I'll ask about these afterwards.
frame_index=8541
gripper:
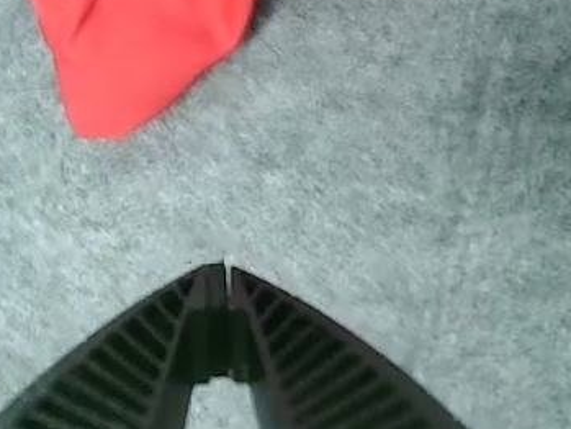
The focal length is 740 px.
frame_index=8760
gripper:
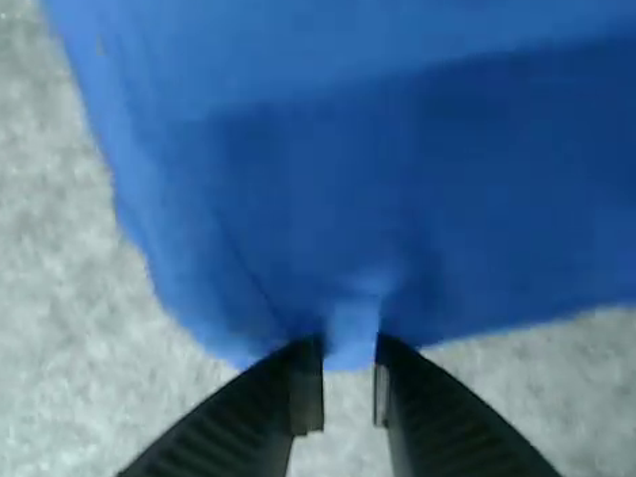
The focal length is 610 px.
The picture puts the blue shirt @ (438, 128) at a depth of 0.13 m.
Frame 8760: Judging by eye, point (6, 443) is 0.17 m from the camera.
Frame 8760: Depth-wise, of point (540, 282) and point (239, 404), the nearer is point (239, 404).
